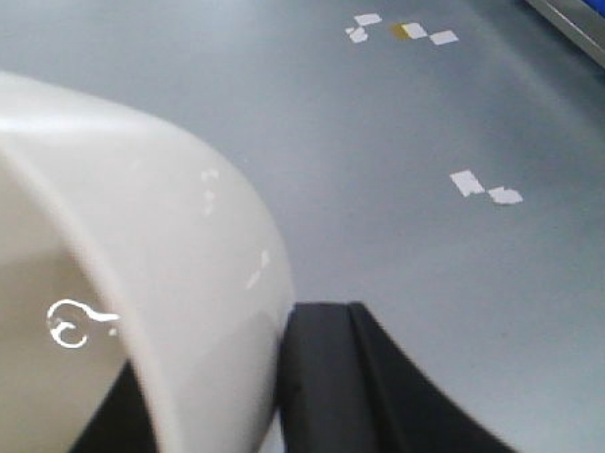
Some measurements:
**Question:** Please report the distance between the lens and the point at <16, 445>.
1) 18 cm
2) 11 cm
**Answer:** 1)

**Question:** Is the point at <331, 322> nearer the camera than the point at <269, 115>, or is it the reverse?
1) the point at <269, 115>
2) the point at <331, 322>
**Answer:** 2)

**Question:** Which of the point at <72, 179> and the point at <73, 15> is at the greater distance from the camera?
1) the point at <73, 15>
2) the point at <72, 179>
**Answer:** 1)

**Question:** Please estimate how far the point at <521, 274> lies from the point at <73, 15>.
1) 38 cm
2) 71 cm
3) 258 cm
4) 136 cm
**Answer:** 4)

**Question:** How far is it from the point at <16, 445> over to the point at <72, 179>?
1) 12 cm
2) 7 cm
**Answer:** 1)

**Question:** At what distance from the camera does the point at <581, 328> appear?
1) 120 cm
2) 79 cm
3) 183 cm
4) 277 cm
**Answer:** 1)

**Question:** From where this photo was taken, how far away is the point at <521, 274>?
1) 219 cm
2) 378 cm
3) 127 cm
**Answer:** 3)

